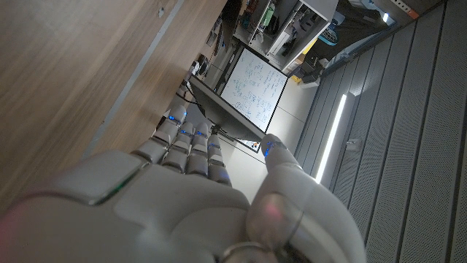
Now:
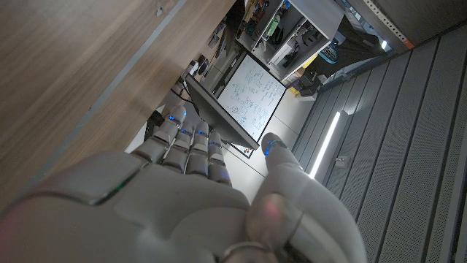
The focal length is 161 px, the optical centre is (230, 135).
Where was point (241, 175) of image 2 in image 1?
[249, 169]
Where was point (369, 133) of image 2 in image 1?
[379, 112]
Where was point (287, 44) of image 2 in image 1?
[284, 32]
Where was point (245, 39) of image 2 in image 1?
[241, 32]
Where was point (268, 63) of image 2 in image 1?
[266, 54]
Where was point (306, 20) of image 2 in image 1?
[302, 4]
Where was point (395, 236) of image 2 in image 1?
[418, 214]
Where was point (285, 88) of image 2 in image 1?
[287, 77]
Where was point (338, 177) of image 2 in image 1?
[351, 161]
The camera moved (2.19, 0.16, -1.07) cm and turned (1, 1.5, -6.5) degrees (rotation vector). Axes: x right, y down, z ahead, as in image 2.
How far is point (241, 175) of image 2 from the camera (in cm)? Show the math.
Same point in image 1: (249, 169)
Lens distortion: small
With the camera's turn undone = (249, 169) rotated by (-1, -1.5, 6.5) degrees = (241, 174)
Shift in y = 174 - 175 = -1 px, too small to triangulate
Estimated depth ≈ 235.8 cm
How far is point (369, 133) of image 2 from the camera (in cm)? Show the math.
Same point in image 1: (379, 112)
Lens distortion: small
With the camera's turn undone = (379, 112) rotated by (-1, -1.5, 6.5) degrees = (373, 132)
Shift in x = 373 - 369 = 4 px, too small to triangulate
Estimated depth ≈ 157.3 cm
